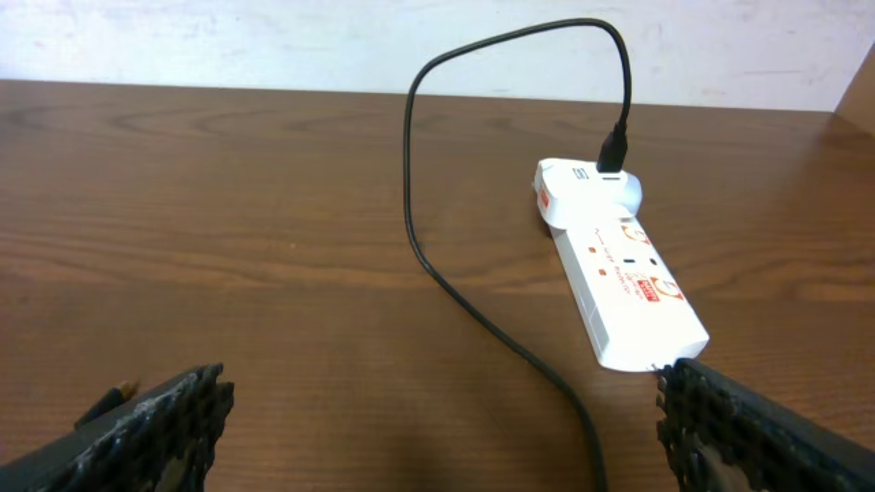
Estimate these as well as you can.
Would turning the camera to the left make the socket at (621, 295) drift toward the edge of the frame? yes
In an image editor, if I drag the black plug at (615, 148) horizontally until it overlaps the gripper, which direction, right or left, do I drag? left
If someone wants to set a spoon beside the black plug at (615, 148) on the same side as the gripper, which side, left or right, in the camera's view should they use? left
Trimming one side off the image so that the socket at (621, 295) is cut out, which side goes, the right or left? right
